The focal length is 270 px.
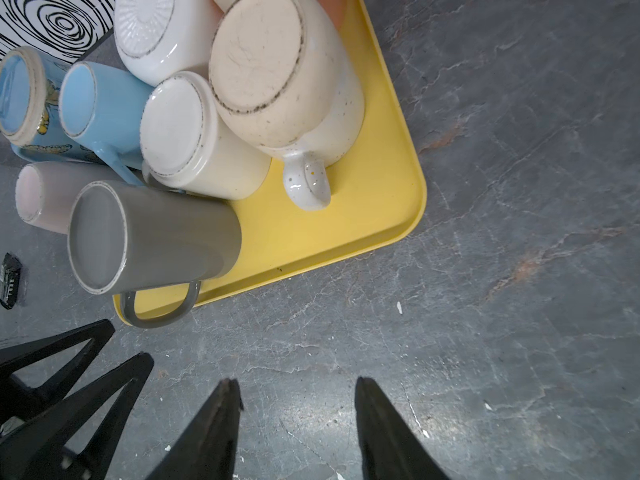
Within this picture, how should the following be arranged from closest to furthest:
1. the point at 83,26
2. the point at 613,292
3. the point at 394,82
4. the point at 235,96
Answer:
1. the point at 235,96
2. the point at 613,292
3. the point at 394,82
4. the point at 83,26

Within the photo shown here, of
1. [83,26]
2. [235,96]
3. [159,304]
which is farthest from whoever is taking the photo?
[83,26]

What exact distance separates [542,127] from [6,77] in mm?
435

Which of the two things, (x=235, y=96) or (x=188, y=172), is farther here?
(x=188, y=172)

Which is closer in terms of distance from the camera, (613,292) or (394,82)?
(613,292)

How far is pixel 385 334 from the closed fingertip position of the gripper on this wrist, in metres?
0.143

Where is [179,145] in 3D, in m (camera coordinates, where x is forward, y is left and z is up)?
(0.190, 0.104, 0.066)

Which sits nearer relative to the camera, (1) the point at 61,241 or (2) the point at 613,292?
(2) the point at 613,292

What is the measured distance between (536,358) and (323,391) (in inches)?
6.16

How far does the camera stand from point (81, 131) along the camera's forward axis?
7.75 inches

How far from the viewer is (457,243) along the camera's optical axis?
0.668 ft

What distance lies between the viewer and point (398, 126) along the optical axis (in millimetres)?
212

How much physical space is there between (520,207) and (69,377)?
34.1 centimetres

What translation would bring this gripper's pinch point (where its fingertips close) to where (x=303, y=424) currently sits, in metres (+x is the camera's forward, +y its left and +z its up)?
(0.153, 0.006, -0.109)

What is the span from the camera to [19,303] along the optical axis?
444 mm

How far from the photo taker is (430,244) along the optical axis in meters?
0.210

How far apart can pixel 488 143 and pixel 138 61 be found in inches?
10.46

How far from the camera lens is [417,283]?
213 mm

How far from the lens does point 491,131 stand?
0.643ft

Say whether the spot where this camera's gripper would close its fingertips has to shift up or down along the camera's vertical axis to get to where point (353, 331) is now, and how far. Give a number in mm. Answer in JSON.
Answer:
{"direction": "down", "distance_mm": 22}

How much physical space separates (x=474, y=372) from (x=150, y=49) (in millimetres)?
323

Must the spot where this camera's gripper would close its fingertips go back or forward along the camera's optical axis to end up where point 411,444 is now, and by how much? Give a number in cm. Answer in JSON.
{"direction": "back", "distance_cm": 2.9}

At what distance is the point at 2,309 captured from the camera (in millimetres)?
470

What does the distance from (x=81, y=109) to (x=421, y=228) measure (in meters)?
0.281

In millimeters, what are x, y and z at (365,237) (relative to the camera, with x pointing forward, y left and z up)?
(222, -36, 2)

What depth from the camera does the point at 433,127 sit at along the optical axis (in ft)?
0.683

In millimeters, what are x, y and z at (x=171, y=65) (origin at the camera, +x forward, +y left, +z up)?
(196, 115, 126)
